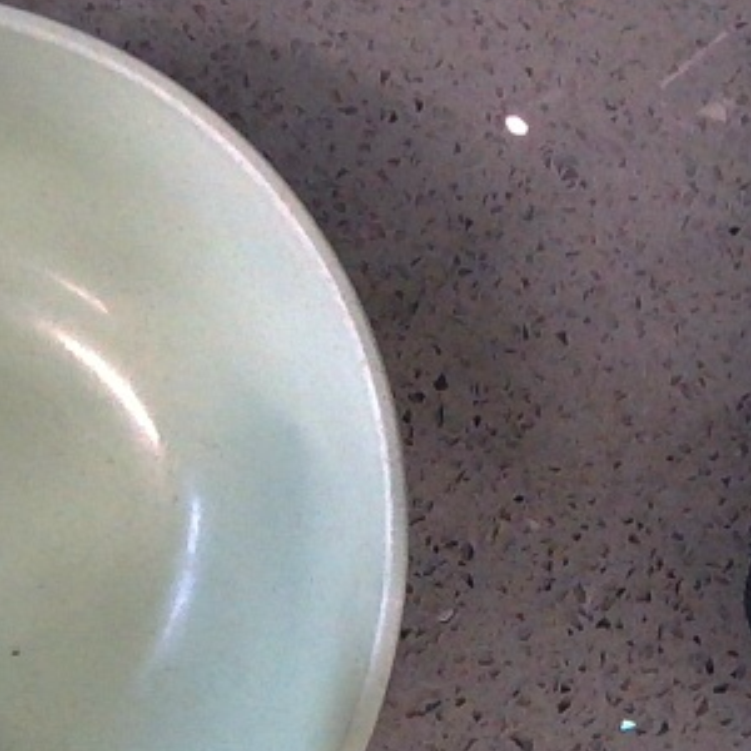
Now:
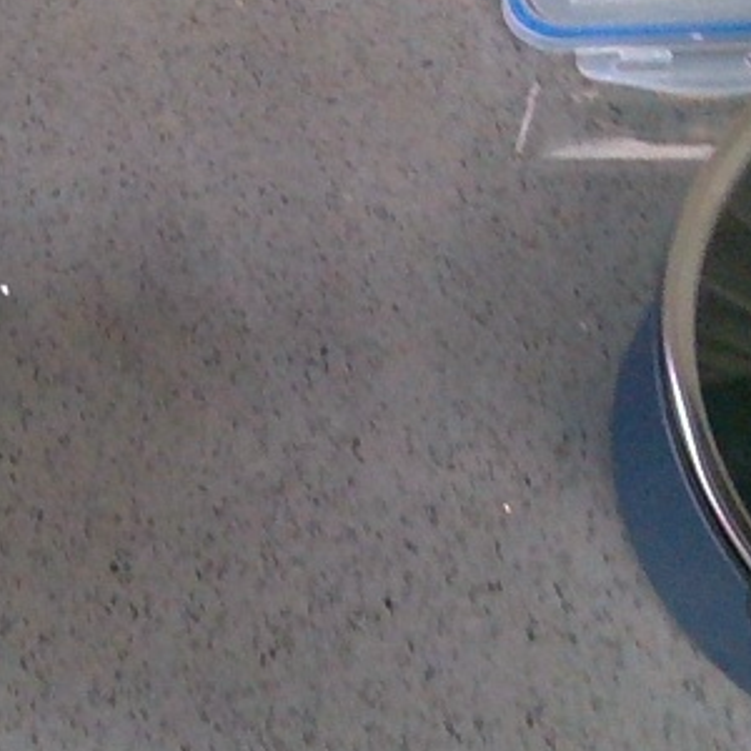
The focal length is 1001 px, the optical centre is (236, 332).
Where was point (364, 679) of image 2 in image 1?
out of view
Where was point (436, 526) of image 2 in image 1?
[571, 713]
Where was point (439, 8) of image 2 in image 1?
out of view
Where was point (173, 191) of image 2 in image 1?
[241, 33]
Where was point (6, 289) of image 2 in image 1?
out of view
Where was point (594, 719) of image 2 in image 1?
out of view
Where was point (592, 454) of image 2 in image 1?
out of view
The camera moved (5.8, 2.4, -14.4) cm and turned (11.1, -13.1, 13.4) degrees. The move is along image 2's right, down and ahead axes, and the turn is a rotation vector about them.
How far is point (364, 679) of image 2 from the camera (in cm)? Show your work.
Same point in image 1: out of view, so can't triangulate
Estimated depth ≈ 27.8 cm
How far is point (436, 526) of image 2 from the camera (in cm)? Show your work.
Same point in image 1: (571, 713)
Lens distortion: small
With the camera's turn undone = (571, 713) rotated by (-11.1, 13.1, -13.4) degrees = (1032, 881)
Parallax in x = 1032 − 436 = 596 px
Pixels from centre = 1032 − 236 = 796 px
Depth = (focal length × move right − pixels from centre × move ahead) / parallax = (1001 × 5.8 − 796 × (-14.4)) / 596 = (5805.8 − (-11462.4)) / 596 = 17268.2 / 596 = 29.0 cm
